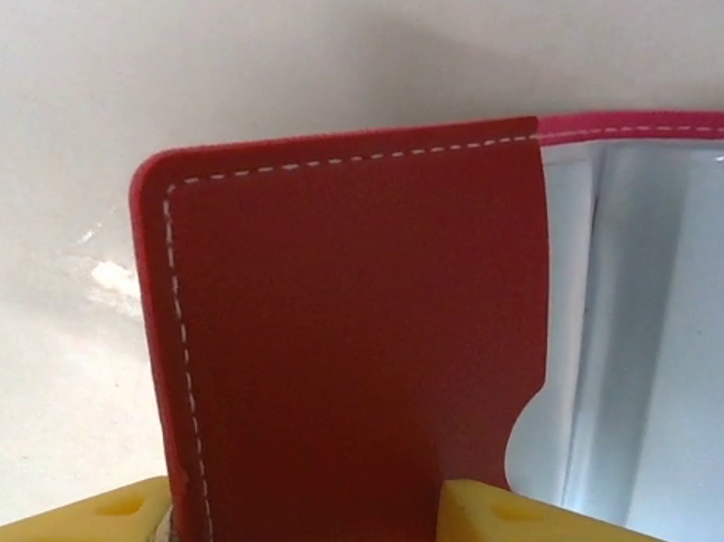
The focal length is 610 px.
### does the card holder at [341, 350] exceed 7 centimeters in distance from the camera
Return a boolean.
True

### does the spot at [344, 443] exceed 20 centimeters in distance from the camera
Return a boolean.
False

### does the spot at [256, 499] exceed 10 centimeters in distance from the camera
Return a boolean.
False

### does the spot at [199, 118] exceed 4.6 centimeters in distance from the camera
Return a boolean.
True

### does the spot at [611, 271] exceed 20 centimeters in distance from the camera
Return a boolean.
False

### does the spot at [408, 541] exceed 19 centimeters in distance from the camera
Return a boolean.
False

